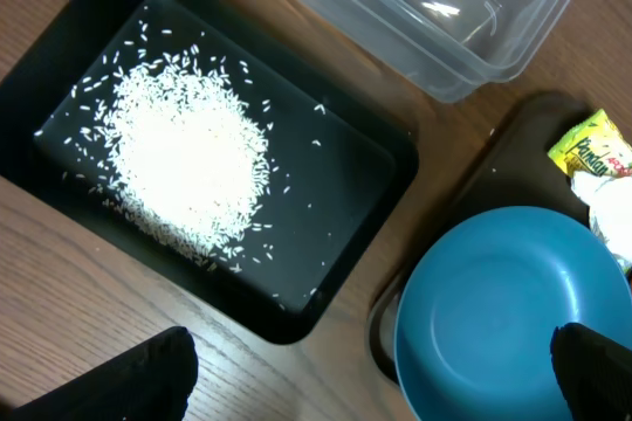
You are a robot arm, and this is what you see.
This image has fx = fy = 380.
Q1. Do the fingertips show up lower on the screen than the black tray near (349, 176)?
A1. Yes.

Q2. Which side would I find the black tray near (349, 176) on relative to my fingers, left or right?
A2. Confirmed: left.

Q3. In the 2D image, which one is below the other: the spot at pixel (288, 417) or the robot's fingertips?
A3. The spot at pixel (288, 417) appears below the robot's fingertips in the 2D image.

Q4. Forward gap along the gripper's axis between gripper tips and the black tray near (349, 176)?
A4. Something like 23.5 centimeters.

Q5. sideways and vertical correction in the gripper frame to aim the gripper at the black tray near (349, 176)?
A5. It's 1.8 centimeters left and 4.3 centimeters down in the gripper's frame.

